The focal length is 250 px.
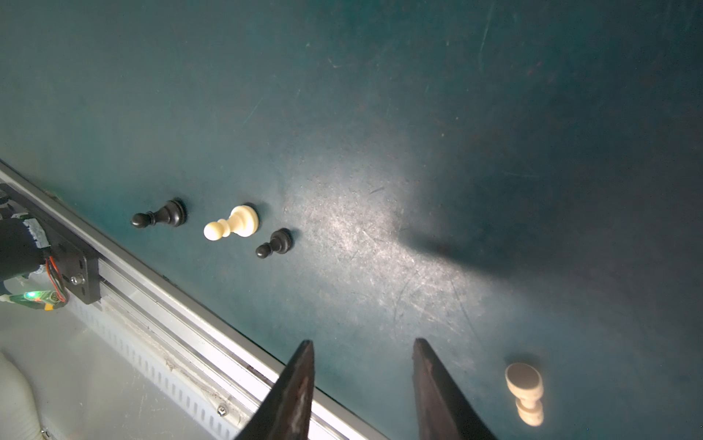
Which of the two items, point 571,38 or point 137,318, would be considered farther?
point 137,318

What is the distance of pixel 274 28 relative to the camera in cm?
14.8

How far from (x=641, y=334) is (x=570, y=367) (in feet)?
0.108

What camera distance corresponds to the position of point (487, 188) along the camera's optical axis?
0.124 m

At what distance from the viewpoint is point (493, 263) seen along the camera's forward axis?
0.130 metres

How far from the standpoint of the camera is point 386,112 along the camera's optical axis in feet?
0.440

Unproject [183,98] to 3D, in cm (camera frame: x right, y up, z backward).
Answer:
(-12.9, 8.3, -18.5)

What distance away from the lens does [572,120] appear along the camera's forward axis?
0.107 meters

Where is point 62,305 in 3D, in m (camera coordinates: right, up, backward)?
(-0.378, -0.107, -0.317)

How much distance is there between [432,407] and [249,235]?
15.5 cm

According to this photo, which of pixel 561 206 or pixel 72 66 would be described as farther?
pixel 72 66

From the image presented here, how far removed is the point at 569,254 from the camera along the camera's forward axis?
0.383 ft

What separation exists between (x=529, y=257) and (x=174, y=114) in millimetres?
256

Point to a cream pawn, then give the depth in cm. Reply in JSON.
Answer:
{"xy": [231, 226], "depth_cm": 16.9}

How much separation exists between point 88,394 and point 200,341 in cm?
32.1

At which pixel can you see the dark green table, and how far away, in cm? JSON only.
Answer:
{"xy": [456, 114], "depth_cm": 12.2}

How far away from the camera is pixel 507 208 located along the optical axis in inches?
4.82

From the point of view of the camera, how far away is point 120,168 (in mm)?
232

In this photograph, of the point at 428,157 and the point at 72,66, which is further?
the point at 72,66
